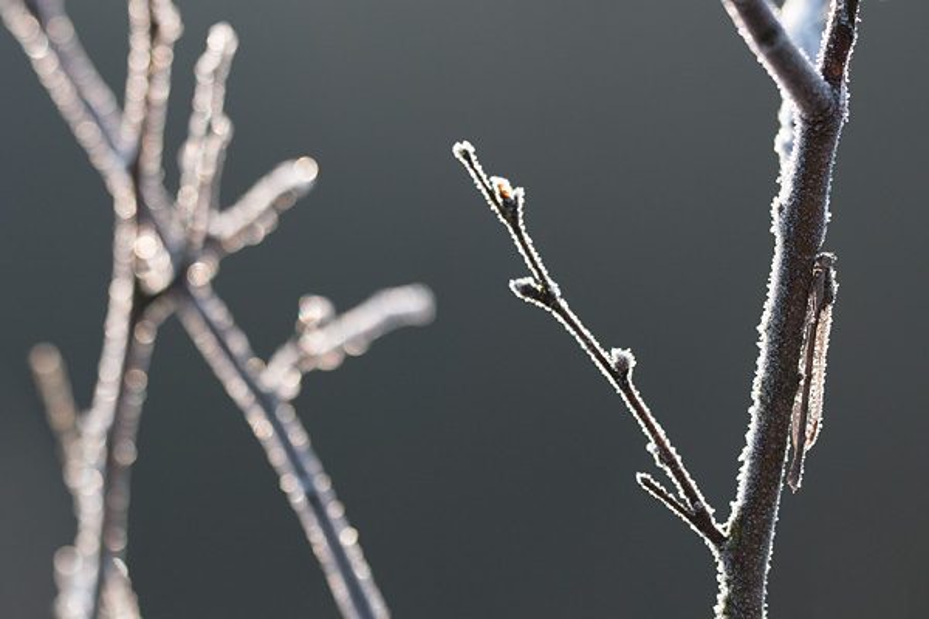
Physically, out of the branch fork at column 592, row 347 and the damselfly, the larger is the branch fork.
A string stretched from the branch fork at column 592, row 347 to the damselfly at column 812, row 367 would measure 32mm.
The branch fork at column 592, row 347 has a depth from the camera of 181mm.
